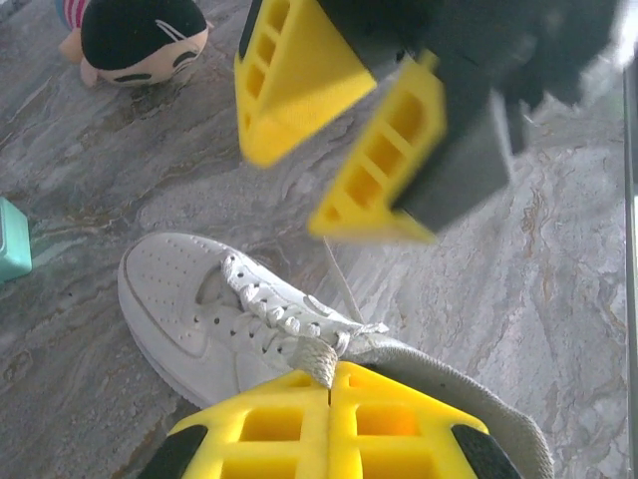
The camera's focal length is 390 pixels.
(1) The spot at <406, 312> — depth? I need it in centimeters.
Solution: Depth: 30.7 cm.
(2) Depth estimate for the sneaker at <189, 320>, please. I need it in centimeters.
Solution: Maybe 23.7 cm.
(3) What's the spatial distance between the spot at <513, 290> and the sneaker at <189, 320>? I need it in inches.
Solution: approx 9.9 in
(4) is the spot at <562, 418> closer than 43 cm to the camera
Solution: yes
